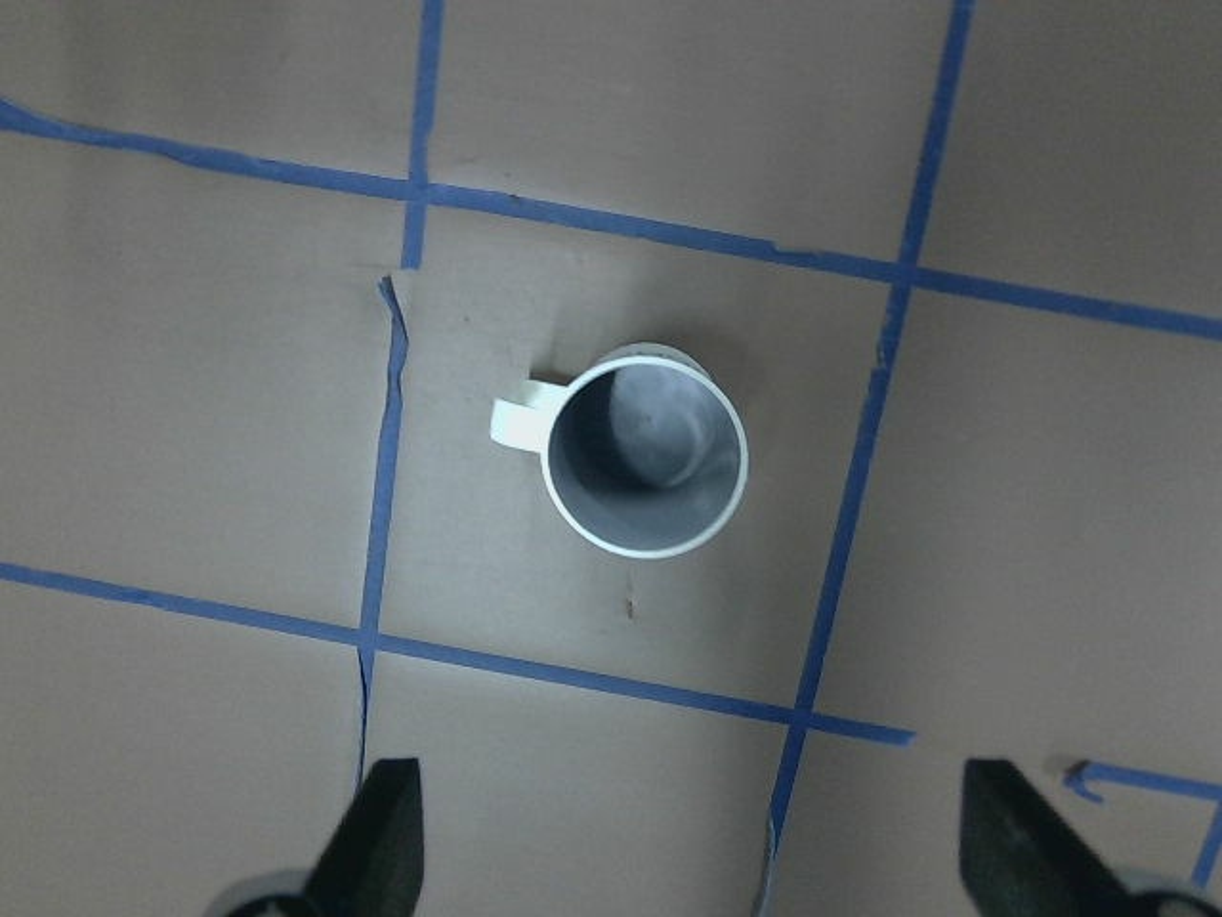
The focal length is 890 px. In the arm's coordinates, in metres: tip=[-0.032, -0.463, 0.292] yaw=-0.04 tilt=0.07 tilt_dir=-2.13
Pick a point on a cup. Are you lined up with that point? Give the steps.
Cup: at (646, 455)
Where the gripper would land: (664, 472)
Gap right in the image ≈ -0.008 m
Gap up in the image ≈ 0.009 m
Image right, in the arm's axes = (cos(yaw), sin(yaw)) = (cos(-0.04), sin(-0.04)) = (0.999, -0.040)
Image up, in the arm's axes = (-sin(yaw), cos(yaw)) = (0.040, 0.999)
Move = gap right × image right + gap up × image up = -0.008 × (0.999, -0.040) + 0.009 × (0.040, 0.999) = (-0.008, 0.009) m
Goal = tip + move = (-0.032, -0.463) + (-0.008, 0.009) = (-0.040, -0.454) m
Distance to move = √((-0.008)² + 0.009²) = 0.012 m
Lined up (within 0.02 m)? 0.012 < 0.02, so yes
